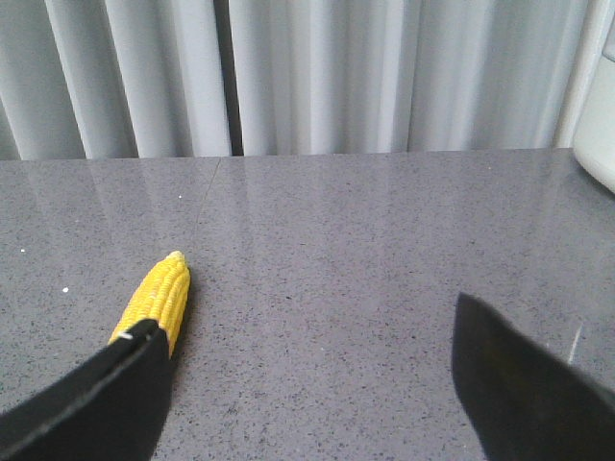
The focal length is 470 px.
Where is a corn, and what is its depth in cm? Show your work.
Pixel: (159, 300)
Opposite edges: (134, 294), (184, 306)
Size in pixels = sqrt((184 - 134)^2 + (306 - 294)^2) = 51 px
True size: about 4.4 cm
Depth = focal length * true size / size in pixels = 470 * 4.4 / 51 = 40.5 cm
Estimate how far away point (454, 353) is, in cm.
11.6
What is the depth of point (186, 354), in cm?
41.1
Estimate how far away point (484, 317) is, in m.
0.106
